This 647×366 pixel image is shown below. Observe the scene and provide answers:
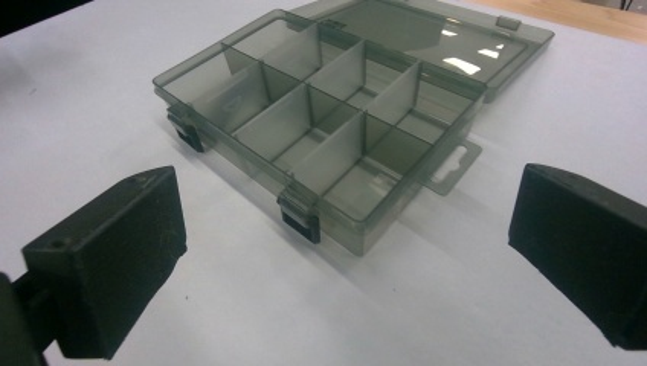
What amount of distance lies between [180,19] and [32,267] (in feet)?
1.346

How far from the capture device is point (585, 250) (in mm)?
69

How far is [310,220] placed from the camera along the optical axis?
6.89 inches

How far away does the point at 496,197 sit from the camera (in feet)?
0.666

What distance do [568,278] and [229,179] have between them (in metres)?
0.200

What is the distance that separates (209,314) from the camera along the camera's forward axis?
0.576ft

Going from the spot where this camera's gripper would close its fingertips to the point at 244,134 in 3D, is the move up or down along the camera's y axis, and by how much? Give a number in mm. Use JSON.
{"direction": "up", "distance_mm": 36}

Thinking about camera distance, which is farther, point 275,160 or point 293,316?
point 275,160

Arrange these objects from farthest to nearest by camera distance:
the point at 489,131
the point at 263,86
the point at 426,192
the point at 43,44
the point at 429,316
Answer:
the point at 43,44
the point at 263,86
the point at 489,131
the point at 426,192
the point at 429,316

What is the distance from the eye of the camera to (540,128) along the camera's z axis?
0.764 feet

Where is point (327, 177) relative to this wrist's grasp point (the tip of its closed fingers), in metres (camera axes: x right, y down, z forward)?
(-0.006, -0.010, 0.095)

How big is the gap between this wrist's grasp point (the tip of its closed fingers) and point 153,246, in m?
0.061

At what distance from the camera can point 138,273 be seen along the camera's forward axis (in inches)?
2.74

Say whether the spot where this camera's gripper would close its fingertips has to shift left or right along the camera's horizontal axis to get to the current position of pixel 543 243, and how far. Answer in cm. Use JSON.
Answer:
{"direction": "right", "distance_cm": 4.4}

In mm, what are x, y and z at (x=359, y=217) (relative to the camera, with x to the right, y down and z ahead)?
(22, 21, 202)

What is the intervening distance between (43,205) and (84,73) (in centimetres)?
16.8

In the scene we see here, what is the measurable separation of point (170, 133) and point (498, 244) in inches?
9.73

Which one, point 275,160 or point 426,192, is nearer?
point 426,192

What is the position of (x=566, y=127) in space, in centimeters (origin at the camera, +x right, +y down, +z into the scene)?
(17.2, -3.9, 23.2)

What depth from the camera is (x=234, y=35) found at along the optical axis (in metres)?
0.270

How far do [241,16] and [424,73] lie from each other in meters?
0.246

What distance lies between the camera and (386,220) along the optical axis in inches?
6.90

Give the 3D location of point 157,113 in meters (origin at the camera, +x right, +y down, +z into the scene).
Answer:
(-0.141, -0.059, 0.282)

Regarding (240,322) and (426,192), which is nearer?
(240,322)

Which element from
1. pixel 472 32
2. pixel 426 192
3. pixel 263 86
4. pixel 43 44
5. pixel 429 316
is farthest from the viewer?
pixel 43 44

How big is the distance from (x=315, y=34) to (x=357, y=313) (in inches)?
8.56

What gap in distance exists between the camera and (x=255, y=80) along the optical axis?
250mm
